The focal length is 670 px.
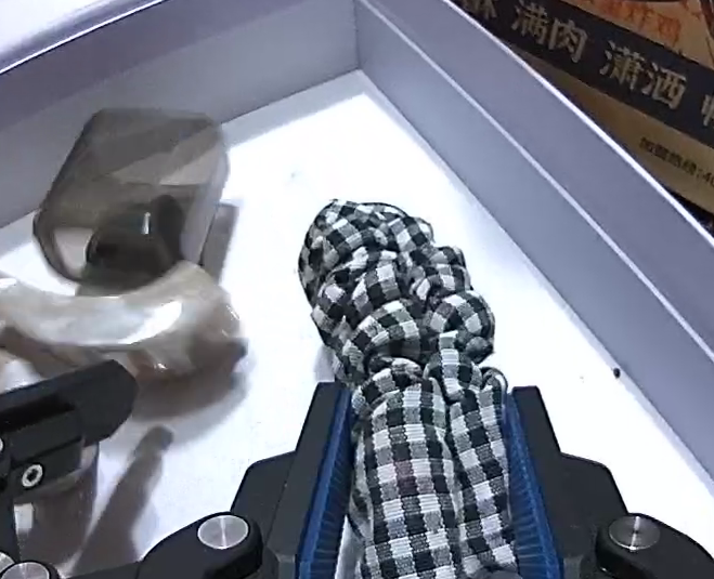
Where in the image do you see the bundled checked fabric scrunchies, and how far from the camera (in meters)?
(407, 356), 0.125 meters

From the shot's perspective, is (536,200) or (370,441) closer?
(370,441)

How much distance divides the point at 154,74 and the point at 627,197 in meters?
0.14

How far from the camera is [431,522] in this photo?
0.10 metres

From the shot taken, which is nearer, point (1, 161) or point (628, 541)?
point (628, 541)

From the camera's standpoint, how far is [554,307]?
0.563 feet

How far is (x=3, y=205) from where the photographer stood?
20.1cm

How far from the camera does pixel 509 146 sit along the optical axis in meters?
0.17

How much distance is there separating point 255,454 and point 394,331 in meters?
0.06

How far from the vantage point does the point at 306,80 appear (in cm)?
22.5

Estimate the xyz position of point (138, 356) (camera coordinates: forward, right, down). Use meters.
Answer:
(0.145, -0.050, 0.016)

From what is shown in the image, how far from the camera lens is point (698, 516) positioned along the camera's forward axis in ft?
0.45

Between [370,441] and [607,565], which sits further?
[370,441]

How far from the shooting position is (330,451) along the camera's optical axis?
0.10 meters

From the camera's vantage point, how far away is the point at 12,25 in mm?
169

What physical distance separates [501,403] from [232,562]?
0.06m

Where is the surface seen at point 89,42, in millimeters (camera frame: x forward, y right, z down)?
(177, -81, -71)

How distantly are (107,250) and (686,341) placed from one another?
0.14 m
